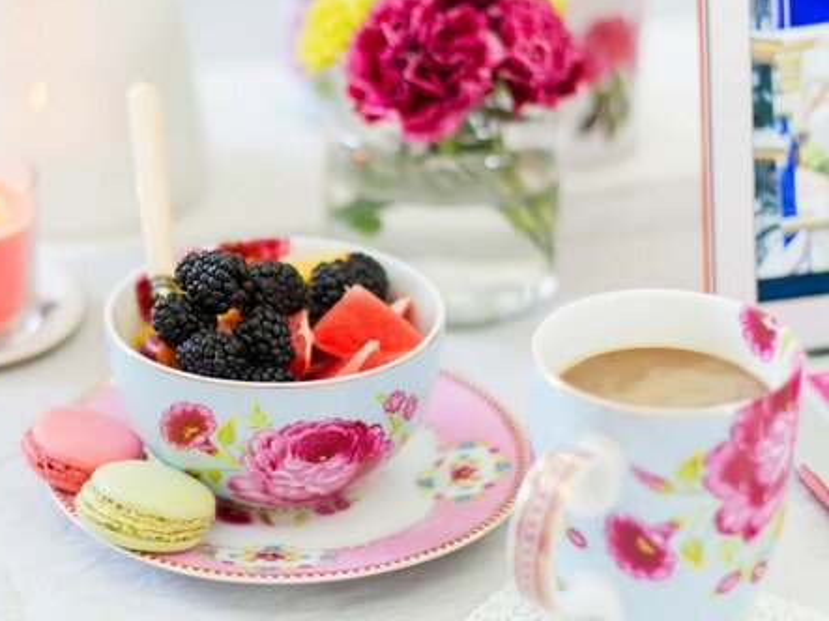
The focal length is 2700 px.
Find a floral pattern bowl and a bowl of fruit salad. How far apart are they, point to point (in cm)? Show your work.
Floral pattern bowl: at (277, 414), depth ≈ 95.7 cm
Bowl of fruit salad: at (277, 365), depth ≈ 97.0 cm
Difference across the image ≈ 1.7 cm
Depth difference = 97.0 − 95.7 = 1.3 cm
Distance = √(difference across the image² + depth difference²) = √(1.7² + 1.3²) = 2.1 cm
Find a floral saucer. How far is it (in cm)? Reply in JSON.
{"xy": [378, 513], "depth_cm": 99.5}
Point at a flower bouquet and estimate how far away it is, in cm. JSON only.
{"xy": [448, 111], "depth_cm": 110.6}
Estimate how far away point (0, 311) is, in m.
1.133
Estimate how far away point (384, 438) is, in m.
0.978
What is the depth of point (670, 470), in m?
0.867
